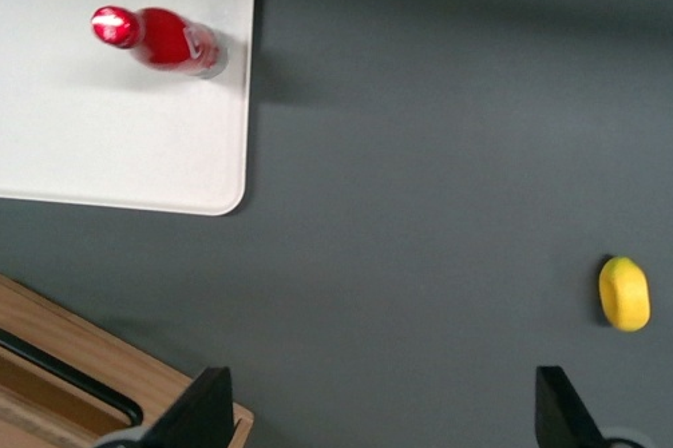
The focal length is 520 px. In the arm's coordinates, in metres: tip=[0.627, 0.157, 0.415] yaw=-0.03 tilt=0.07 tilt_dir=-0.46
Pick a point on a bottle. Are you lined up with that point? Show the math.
Bottle: pixel (161, 39)
Going straight down, the gripper lands at: (378, 188)
Gap right in the image ≈ -0.167 m
Gap up in the image ≈ 0.144 m
Image right, in the arm's axes = (cos(yaw), sin(yaw)) = (cos(-0.03), sin(-0.03)) = (1.000, -0.030)
Image up, in the arm's axes = (-sin(yaw), cos(yaw)) = (0.030, 1.000)
Move = gap right · image right + gap up · image up = -0.167 · (1.000, -0.030) + 0.144 · (0.030, 1.000) = (-0.163, 0.149) m
New position = tip + move = (0.627, 0.157) + (-0.163, 0.149) = (0.464, 0.306) m
Length of the move = √((-0.163)² + 0.149²) = 0.221 m
Lined up (within 0.02 m)? 0.221 ≥ 0.02, so no
